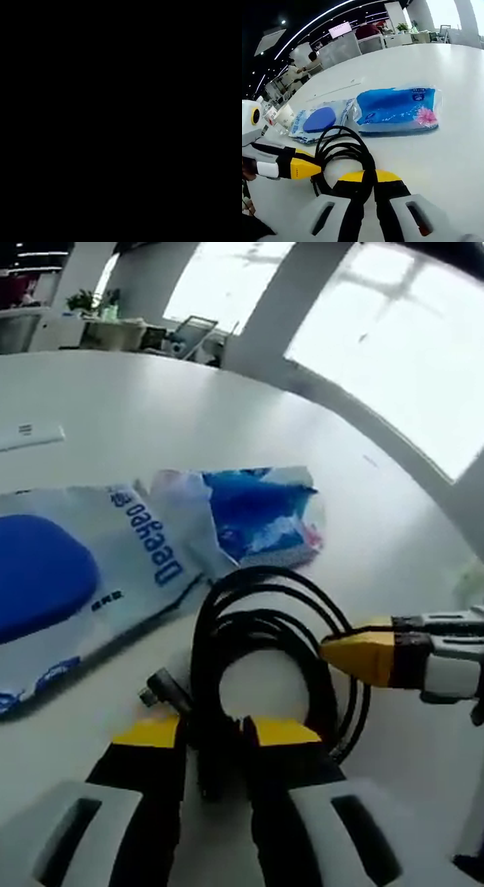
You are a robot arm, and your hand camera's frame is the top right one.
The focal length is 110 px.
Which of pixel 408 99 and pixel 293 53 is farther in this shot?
pixel 293 53

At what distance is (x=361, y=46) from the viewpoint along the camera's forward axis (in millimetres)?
1014

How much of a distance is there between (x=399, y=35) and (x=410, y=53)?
251.1cm

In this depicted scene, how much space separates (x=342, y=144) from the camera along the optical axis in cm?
17.0

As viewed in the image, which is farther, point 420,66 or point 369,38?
point 369,38

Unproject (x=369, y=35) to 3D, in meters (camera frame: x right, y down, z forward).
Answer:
(0.119, -1.943, 1.820)

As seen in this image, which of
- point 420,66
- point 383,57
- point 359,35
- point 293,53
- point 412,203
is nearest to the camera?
point 412,203

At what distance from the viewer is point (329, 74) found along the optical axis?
680 millimetres

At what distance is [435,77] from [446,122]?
0.584 feet

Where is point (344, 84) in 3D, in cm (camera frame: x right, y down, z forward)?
(-7.9, -15.4, 41.9)

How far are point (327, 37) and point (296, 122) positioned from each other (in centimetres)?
378.3

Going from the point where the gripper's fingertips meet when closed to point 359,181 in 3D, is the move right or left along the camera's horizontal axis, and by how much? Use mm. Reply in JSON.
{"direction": "left", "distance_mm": 20}

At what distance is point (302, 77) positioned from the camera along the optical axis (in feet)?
9.81

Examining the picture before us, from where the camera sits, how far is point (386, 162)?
5.70 inches

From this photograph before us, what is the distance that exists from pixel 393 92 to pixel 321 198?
0.17 metres

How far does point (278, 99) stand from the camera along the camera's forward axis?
365.1cm

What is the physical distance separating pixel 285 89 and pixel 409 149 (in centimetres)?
532.3

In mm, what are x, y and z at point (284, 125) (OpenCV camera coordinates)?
(-260, 15, 279)

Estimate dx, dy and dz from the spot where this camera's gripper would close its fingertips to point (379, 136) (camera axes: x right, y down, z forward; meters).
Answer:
(0.012, -0.030, 0.054)

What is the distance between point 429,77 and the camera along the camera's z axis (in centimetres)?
25.1

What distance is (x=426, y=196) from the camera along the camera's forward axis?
0.291 feet

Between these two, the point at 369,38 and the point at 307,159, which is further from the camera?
the point at 369,38

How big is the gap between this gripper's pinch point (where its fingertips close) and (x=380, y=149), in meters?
0.04

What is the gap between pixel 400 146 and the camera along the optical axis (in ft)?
0.50

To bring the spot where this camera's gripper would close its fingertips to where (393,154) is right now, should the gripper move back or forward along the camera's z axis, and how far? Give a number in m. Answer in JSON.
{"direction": "forward", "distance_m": 0.023}

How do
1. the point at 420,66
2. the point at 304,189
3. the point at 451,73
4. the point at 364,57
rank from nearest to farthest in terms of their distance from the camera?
1. the point at 304,189
2. the point at 451,73
3. the point at 420,66
4. the point at 364,57

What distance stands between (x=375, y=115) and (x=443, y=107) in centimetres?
14.0
